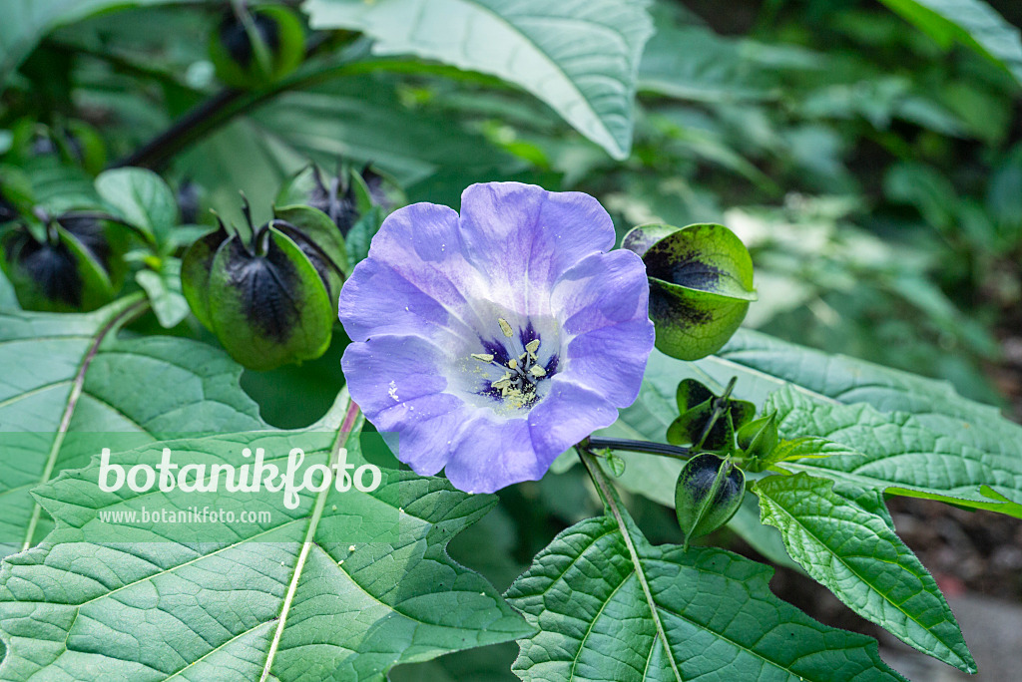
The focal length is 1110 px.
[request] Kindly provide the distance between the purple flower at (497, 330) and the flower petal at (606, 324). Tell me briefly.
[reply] Around 0.9 inches, point to point.
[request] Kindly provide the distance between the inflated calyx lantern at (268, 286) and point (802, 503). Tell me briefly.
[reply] Around 3.8 inches, point to point.
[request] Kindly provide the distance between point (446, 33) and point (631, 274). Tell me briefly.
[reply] Around 4.9 inches, point to point.
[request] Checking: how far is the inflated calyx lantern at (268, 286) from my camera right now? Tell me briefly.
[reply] Estimated at 7.6 inches.
